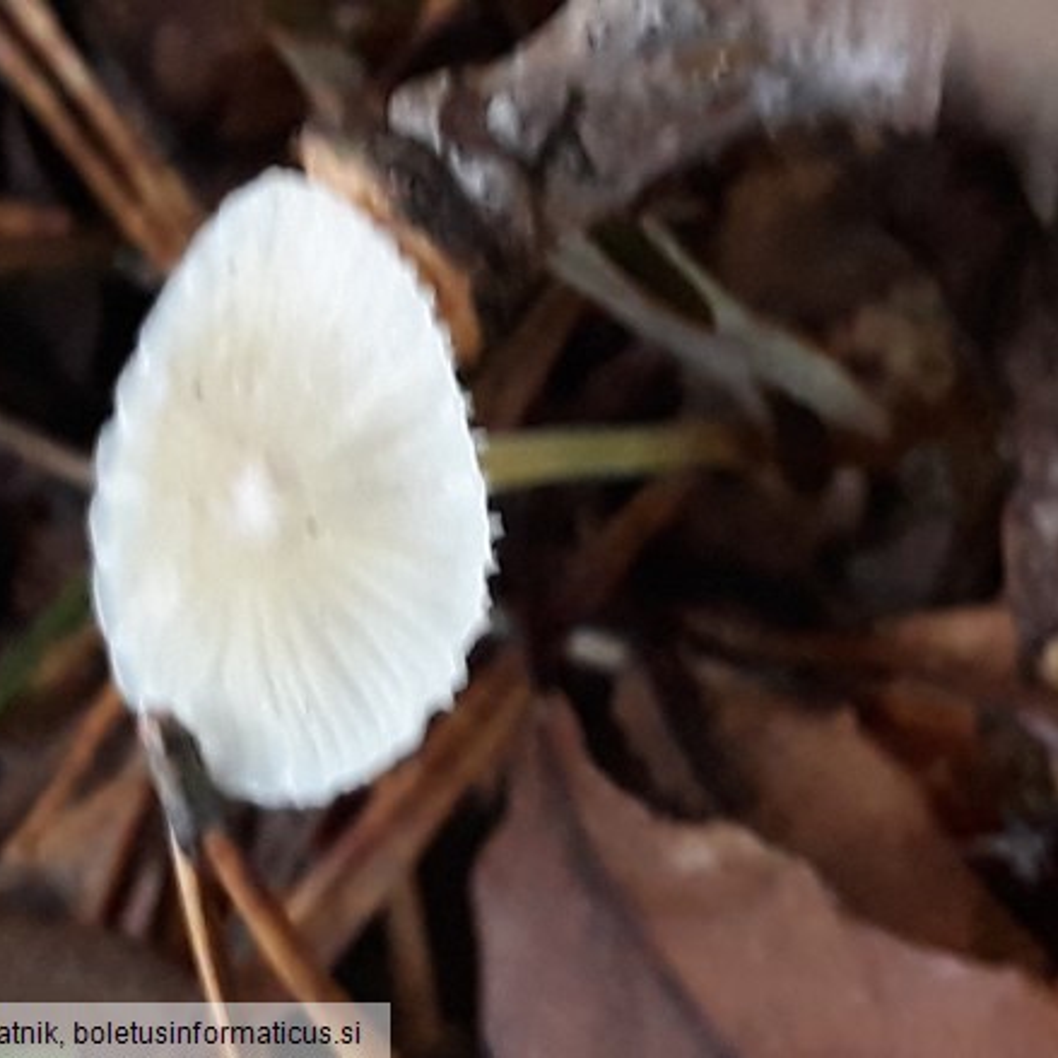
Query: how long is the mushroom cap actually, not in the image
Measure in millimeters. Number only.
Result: 20
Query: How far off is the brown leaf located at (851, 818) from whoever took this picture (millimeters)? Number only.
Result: 96
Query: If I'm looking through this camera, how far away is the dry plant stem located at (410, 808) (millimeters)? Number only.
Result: 101
